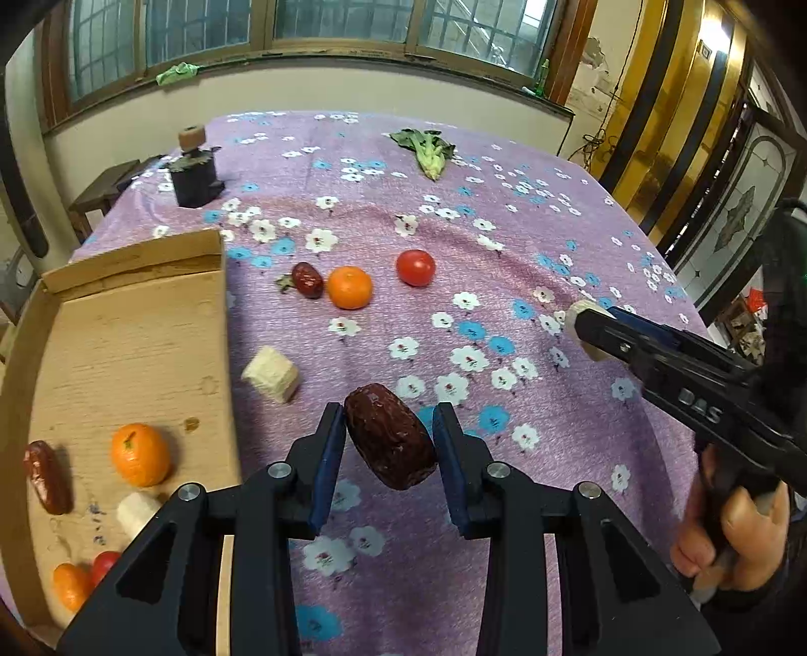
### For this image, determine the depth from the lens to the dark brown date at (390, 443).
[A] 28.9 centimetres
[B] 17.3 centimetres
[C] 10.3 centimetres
[C] 10.3 centimetres

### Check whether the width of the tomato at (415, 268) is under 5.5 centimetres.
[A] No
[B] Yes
[B] Yes

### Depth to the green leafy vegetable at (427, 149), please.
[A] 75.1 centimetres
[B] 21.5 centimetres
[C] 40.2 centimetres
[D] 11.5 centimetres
[C] 40.2 centimetres

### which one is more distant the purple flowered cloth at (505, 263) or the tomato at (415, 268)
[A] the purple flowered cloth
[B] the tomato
[A] the purple flowered cloth

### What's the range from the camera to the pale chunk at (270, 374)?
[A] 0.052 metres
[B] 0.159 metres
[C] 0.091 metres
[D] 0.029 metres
[B] 0.159 metres

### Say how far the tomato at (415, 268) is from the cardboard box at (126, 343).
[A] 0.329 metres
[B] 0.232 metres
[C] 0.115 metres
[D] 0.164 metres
[B] 0.232 metres

